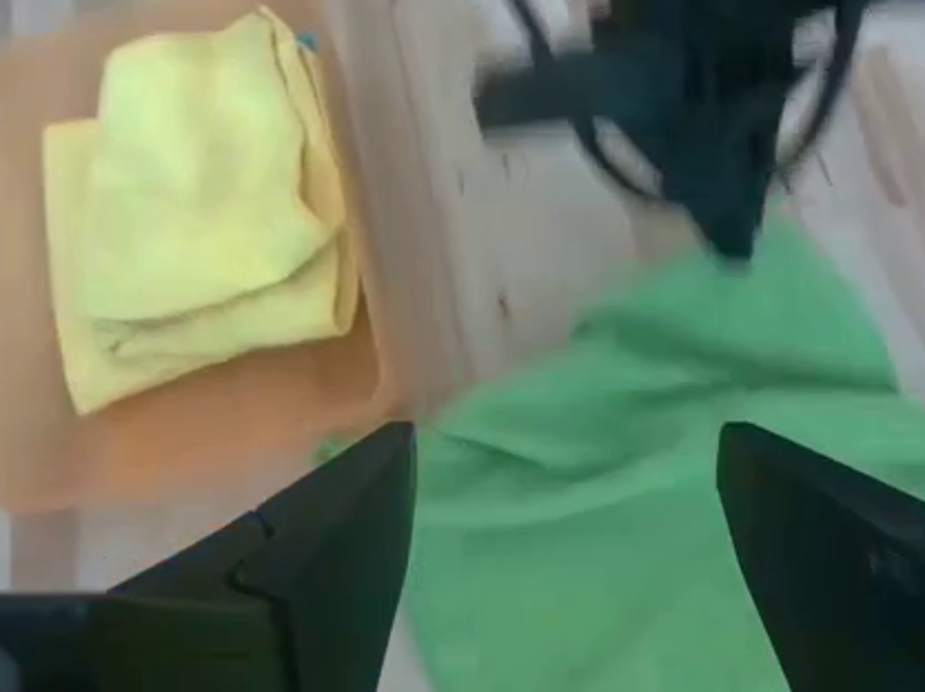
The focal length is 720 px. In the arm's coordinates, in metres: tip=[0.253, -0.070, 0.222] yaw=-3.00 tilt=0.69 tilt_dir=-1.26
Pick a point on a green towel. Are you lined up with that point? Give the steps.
Green towel: pixel (582, 615)
Going straight down, the gripper lands at: (596, 521)
Gap right in the image ≈ -0.008 m
Gap up in the image ≈ -0.040 m
Image right, in the arm's axes = (cos(yaw), sin(yaw)) = (cos(-3.00), sin(-3.00)) = (-0.990, -0.141)
Image up, in the arm's axes = (-sin(yaw), cos(yaw)) = (0.141, -0.990)
Move = gap right × image right + gap up × image up = -0.008 × (-0.990, -0.141) + (-0.040) × (0.141, -0.990) = (0.002, 0.041) m
New position = tip + move = (0.253, -0.070) + (0.002, 0.041) = (0.255, -0.029) m
Distance to move = √(0.002² + 0.041²) = 0.041 m
Lined up (within 0.02 m)? 0.041 ≥ 0.02, so no
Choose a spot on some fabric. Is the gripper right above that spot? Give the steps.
Fabric: pixel (202, 271)
Going straight down, the gripper lands at: (596, 521)
Gap right in the image ≈ -0.182 m
Gap up in the image ≈ 0.116 m
Image right, in the arm's axes = (cos(yaw), sin(yaw)) = (cos(-3.00), sin(-3.00)) = (-0.990, -0.141)
Image up, in the arm's axes = (-sin(yaw), cos(yaw)) = (0.141, -0.990)
Move = gap right × image right + gap up × image up = -0.182 × (-0.990, -0.141) + 0.116 × (0.141, -0.990) = (0.197, -0.089) m
New position = tip + move = (0.253, -0.070) + (0.197, -0.089) = (0.450, -0.159) m
Distance to move = √(0.197² + (-0.089)²) = 0.216 m
Lined up (within 0.02 m)? 0.216 ≥ 0.02, so no
